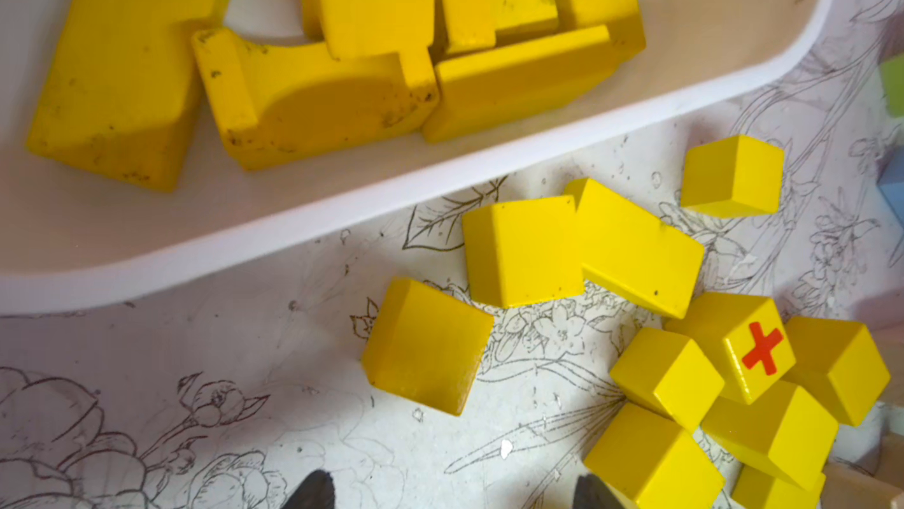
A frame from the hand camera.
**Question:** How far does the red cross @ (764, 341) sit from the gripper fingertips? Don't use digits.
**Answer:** One hundred thirty-seven millimetres.

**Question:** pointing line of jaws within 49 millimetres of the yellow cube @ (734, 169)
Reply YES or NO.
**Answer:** NO.

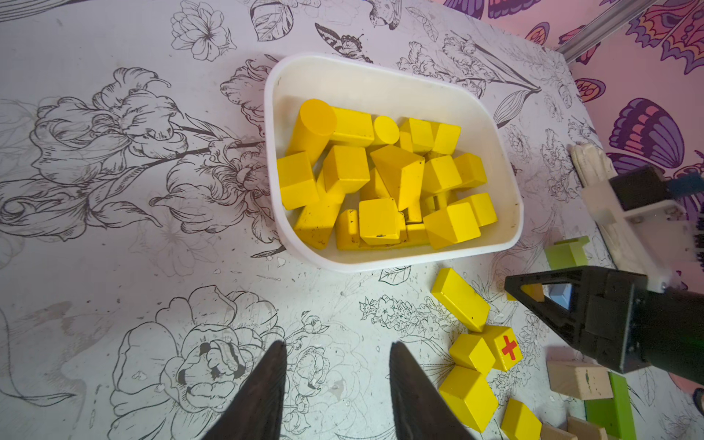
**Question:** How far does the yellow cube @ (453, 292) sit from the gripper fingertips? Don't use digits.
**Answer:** One hundred ninety-one millimetres.

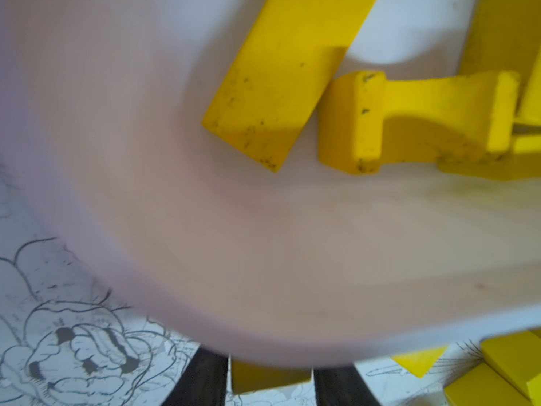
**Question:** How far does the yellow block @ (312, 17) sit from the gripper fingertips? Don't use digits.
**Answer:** One hundred four millimetres.

